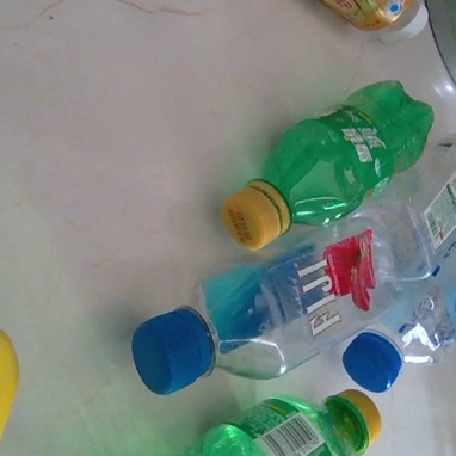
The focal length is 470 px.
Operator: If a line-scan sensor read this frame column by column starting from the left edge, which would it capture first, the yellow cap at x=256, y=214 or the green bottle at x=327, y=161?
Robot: the yellow cap
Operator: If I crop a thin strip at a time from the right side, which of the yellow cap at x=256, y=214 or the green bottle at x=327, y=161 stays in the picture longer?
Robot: the yellow cap
